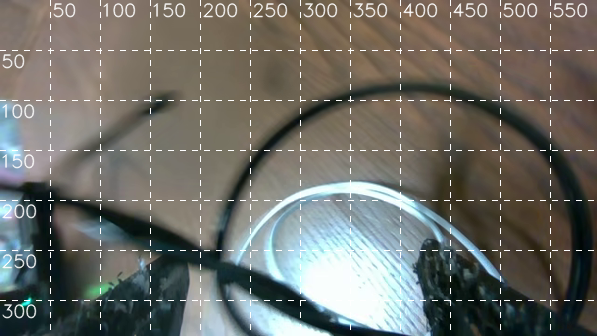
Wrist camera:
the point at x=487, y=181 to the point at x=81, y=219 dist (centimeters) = 43.0
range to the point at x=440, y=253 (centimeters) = 8.2
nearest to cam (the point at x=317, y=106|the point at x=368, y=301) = point at x=368, y=301
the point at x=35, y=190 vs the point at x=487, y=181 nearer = point at x=487, y=181
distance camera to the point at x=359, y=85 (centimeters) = 18.1
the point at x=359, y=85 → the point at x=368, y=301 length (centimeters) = 12.2
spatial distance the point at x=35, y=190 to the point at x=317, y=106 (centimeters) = 48.2
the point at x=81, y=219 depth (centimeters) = 37.4
